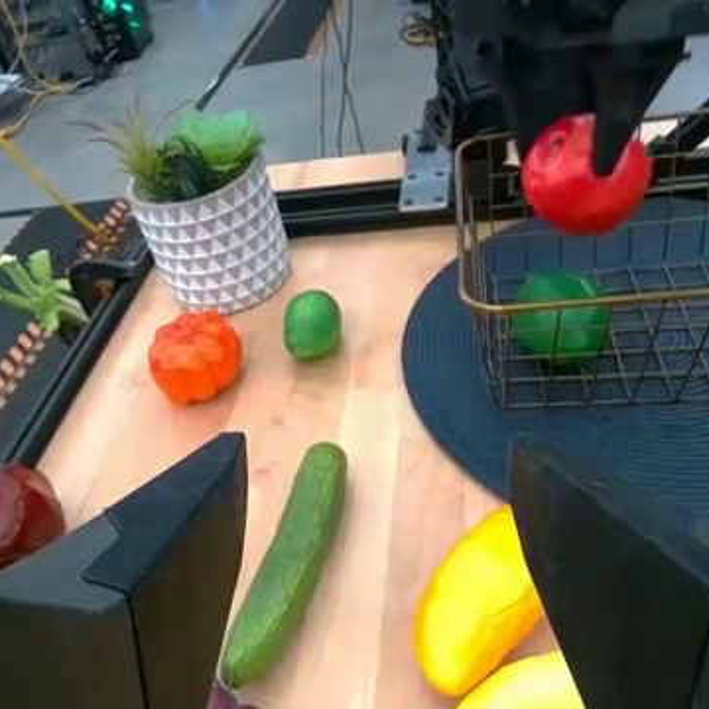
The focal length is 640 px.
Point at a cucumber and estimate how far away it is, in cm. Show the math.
Pixel: (276, 603)
Edges: (264, 558), (317, 580)
Size in pixels = √((317 − 264)² + (580 − 558)²) = 57 px
Actual size ≈ 3.4 cm
Distance = focal length × actual size / size in pixels = 640 × 3.4 / 57 = 38.2 cm
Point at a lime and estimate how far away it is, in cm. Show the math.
Pixel: (310, 322)
Edges: (312, 290), (312, 359)
Size in pixels = 359 − 290 = 69 px
Actual size ≈ 5.9 cm
Distance = focal length × actual size / size in pixels = 640 × 5.9 / 69 = 54.7 cm
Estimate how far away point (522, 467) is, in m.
0.100
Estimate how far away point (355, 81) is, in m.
3.462
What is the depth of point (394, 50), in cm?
371.7
